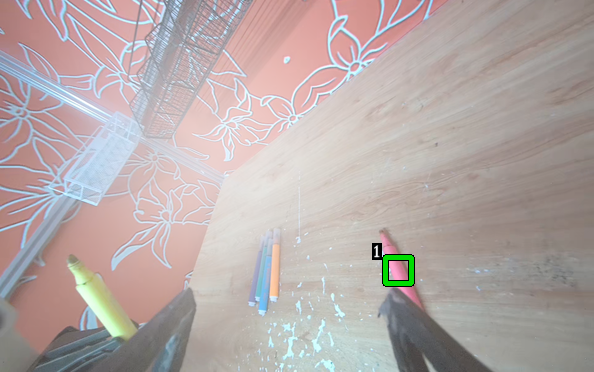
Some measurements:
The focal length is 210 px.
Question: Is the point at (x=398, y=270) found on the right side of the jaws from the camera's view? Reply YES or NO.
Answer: YES.

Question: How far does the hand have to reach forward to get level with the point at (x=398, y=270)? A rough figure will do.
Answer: Approx. 11 cm.

